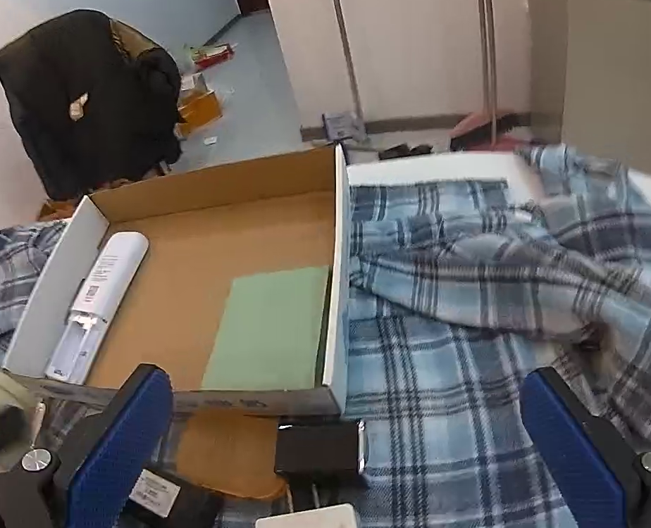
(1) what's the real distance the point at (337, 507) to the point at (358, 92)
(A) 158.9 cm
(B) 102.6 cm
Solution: (A)
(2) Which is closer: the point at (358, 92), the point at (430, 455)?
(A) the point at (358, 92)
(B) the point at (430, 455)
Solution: (B)
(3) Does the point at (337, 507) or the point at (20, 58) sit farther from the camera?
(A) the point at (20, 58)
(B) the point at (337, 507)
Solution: (A)
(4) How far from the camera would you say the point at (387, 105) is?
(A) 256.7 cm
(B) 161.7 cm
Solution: (B)
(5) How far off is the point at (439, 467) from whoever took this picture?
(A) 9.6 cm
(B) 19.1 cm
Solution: (B)
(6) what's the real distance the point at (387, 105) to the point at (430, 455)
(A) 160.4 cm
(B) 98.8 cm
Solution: (A)
